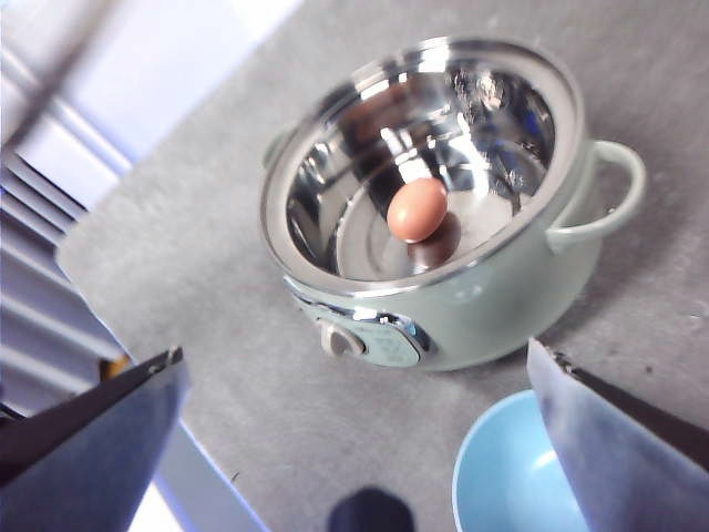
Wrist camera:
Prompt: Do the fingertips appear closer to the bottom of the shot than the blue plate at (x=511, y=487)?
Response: no

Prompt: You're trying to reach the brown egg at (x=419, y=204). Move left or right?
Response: right

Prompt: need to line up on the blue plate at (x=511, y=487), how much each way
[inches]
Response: 3.7 to the right / 6.8 down

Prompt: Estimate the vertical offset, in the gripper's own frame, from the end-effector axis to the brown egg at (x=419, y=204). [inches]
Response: 0.9 down

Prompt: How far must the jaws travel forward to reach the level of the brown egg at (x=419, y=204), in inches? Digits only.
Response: 10.3

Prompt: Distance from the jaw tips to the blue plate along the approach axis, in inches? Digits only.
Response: 5.1

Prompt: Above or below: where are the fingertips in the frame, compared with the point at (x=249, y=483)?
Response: above

